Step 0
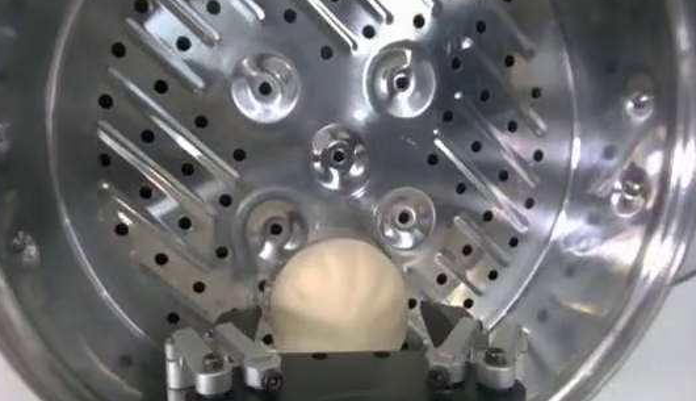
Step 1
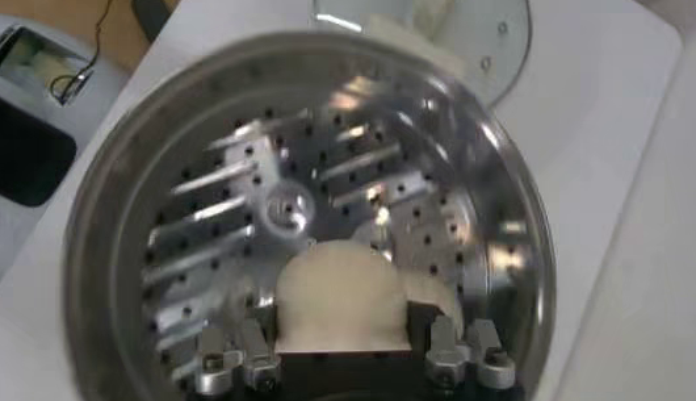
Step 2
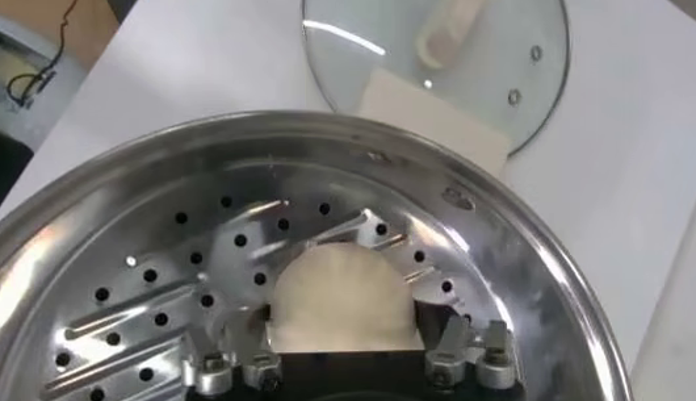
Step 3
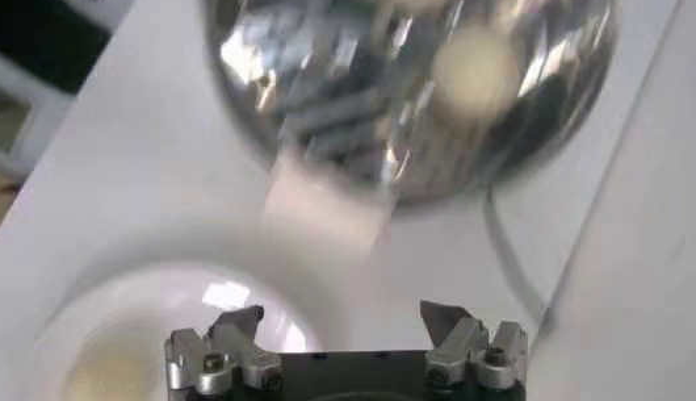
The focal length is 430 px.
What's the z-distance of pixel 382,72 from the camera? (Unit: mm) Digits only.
365
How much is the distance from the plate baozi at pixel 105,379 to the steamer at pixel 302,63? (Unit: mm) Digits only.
344
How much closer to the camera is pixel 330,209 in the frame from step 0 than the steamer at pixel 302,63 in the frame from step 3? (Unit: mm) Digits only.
110
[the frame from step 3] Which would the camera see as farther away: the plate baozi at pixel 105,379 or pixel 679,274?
pixel 679,274
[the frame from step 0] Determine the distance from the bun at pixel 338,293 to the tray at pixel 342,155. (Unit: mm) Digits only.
75
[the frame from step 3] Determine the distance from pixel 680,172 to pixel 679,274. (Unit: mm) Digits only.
136
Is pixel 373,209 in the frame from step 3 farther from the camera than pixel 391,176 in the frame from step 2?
yes
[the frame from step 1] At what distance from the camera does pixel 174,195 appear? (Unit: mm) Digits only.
313
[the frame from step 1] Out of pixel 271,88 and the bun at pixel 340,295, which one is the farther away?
pixel 271,88
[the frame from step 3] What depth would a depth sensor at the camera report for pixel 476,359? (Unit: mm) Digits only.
165
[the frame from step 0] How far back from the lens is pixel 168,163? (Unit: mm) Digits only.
218
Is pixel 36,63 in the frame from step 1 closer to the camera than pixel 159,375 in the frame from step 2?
no
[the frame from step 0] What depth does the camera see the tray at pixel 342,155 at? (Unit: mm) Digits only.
240
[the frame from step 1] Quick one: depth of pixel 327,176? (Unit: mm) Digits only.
346
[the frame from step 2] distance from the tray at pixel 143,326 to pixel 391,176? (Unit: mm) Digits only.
153
